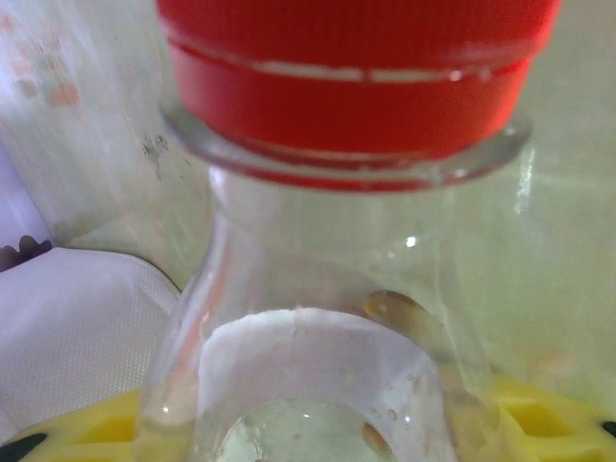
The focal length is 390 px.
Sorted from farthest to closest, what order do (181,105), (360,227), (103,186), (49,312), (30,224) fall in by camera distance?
1. (30,224)
2. (103,186)
3. (49,312)
4. (181,105)
5. (360,227)

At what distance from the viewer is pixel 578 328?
2.59 inches

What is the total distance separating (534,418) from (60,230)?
0.315 meters

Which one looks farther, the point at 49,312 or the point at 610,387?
the point at 49,312

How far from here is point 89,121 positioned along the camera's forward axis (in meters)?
0.162

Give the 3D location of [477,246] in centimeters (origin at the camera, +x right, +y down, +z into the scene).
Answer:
(3.1, 0.3, 7.1)

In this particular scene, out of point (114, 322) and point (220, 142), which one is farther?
point (114, 322)

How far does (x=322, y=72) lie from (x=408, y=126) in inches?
0.76

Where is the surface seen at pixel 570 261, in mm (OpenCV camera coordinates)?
(43, 5, 62)

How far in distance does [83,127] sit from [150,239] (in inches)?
2.19

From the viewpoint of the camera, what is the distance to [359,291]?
0.096 metres

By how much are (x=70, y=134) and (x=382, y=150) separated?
0.167 metres

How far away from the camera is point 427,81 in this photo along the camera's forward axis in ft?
0.211

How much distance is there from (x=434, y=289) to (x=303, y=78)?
5.1 cm

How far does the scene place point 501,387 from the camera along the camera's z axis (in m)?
0.075

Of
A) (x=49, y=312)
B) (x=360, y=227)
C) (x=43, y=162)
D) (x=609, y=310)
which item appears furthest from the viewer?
(x=43, y=162)

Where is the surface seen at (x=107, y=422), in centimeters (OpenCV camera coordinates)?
(-3.5, 3.4, 6.8)

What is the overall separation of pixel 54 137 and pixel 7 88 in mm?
47

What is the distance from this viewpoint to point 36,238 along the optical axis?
1.048 feet

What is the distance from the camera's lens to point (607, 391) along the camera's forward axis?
67mm

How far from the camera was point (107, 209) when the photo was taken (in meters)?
0.198

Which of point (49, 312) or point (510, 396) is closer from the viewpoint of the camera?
point (510, 396)

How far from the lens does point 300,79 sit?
0.252 ft
